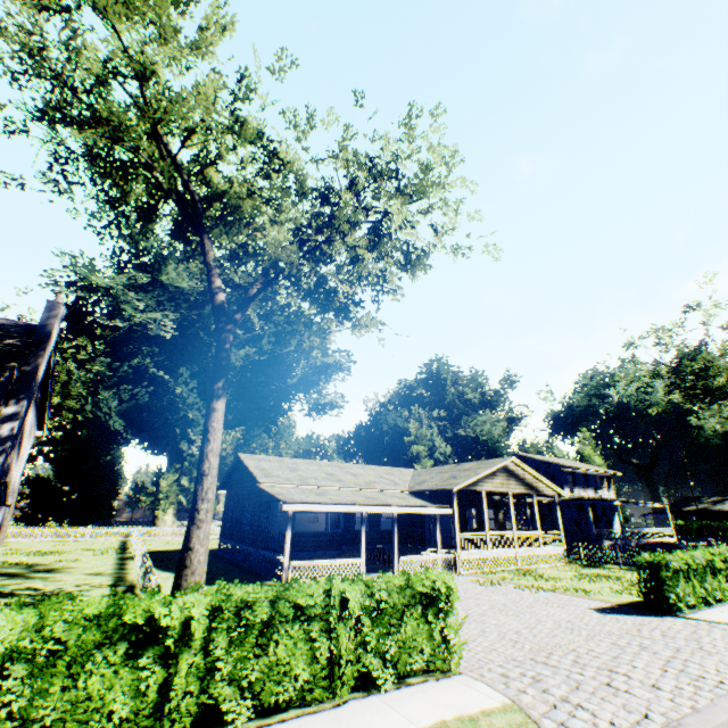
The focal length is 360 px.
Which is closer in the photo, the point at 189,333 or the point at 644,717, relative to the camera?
the point at 644,717

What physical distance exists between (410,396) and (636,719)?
59.8 metres

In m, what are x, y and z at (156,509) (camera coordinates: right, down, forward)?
(-23.26, 16.25, 40.78)

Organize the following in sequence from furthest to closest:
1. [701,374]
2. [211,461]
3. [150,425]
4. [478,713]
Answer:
[150,425], [701,374], [211,461], [478,713]

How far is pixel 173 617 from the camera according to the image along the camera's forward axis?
5547 millimetres

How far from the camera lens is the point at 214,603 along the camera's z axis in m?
5.91

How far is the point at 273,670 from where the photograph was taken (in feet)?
19.3

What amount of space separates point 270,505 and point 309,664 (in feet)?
51.6

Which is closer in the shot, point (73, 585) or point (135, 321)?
point (73, 585)

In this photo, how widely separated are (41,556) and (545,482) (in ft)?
112

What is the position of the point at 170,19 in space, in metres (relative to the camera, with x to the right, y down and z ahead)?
(-5.92, -10.51, 11.12)

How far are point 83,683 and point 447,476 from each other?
2264 cm

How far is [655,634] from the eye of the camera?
33.7 ft

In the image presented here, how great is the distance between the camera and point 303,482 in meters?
21.3

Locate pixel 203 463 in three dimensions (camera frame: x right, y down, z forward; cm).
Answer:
(-434, 269, 982)

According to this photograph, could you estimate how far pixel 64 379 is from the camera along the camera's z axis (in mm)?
32469

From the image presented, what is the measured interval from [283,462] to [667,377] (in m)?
39.7

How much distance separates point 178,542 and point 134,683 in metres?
37.0

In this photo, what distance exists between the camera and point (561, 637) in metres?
9.92

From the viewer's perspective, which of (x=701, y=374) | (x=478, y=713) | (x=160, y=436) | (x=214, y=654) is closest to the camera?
(x=214, y=654)

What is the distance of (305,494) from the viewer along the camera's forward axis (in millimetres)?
19094

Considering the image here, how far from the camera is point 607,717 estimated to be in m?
5.95

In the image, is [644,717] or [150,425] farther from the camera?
[150,425]
